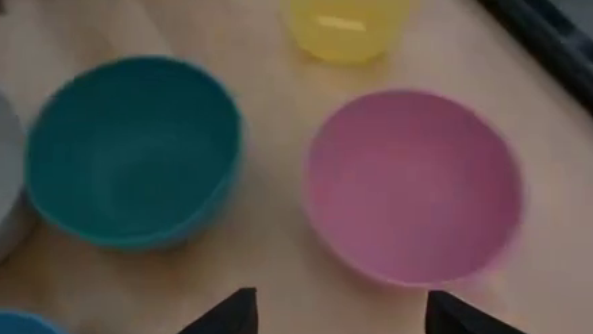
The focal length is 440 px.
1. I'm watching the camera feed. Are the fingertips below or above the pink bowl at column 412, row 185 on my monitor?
below
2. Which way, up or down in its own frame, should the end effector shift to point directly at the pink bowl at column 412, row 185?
down
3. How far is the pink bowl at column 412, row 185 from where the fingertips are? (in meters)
0.273
